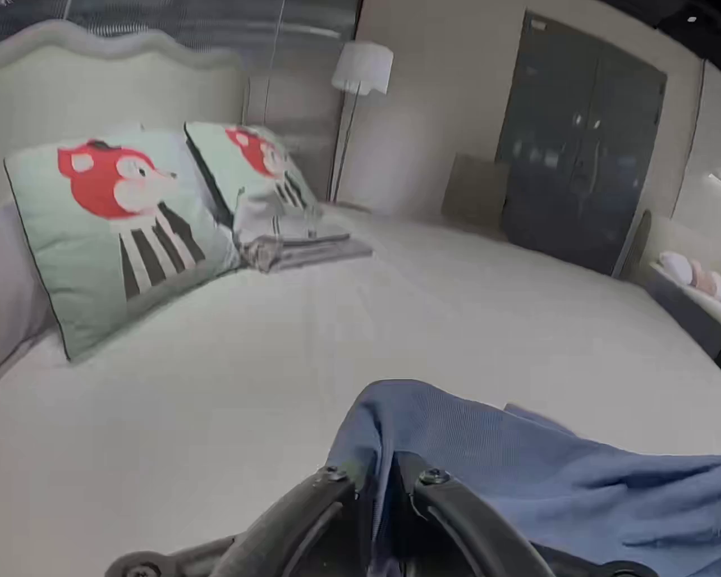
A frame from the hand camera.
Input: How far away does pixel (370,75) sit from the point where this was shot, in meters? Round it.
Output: roughly 1.77 meters
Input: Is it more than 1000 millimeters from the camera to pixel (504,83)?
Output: yep
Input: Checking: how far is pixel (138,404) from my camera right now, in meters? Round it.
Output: roughly 0.31 meters
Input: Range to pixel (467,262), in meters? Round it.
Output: roughly 0.90 meters
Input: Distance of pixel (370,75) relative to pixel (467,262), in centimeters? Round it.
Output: roughly 159 centimeters
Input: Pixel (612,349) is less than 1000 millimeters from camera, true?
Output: yep
